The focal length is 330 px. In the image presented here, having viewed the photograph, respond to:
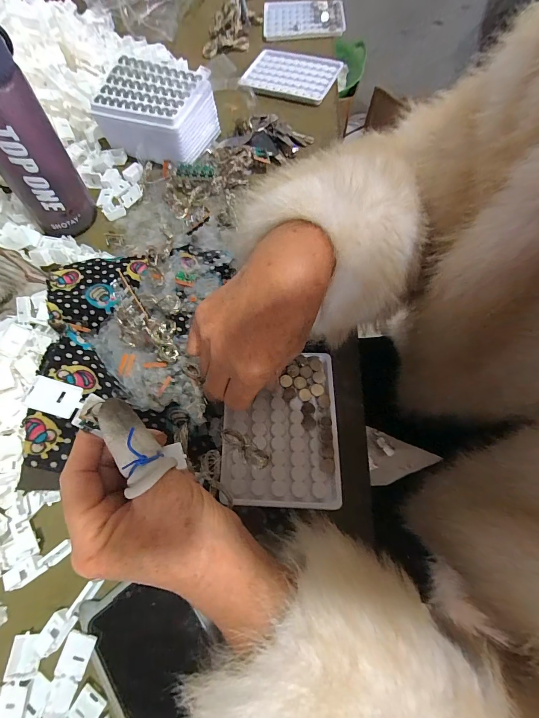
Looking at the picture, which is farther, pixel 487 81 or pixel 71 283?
pixel 71 283

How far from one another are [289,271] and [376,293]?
73mm

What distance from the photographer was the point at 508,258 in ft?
0.72

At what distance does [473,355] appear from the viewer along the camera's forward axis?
0.28m

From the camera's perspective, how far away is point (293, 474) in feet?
0.86

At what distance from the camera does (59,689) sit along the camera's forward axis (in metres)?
0.20

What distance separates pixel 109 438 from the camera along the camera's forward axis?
16.8 centimetres

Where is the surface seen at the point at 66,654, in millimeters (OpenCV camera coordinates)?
(-146, 210, 209)

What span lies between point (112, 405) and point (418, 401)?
313mm

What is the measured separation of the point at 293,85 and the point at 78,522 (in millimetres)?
592

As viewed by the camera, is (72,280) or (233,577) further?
(72,280)

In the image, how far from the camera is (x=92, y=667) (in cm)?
21.0

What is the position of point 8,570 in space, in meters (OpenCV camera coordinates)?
(-0.205, 0.165, 0.225)

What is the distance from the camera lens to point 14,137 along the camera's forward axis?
0.28 metres

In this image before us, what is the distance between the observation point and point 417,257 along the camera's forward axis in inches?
10.81

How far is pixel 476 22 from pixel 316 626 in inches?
74.56

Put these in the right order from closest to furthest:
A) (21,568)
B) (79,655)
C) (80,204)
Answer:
1. (79,655)
2. (21,568)
3. (80,204)

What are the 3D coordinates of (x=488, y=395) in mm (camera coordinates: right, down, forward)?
(168, 30, 279)

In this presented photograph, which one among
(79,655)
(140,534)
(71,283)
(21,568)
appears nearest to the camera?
(140,534)

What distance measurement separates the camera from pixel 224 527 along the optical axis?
0.552ft

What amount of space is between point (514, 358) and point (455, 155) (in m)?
0.15

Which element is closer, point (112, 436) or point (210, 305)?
point (112, 436)

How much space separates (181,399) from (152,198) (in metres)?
0.28
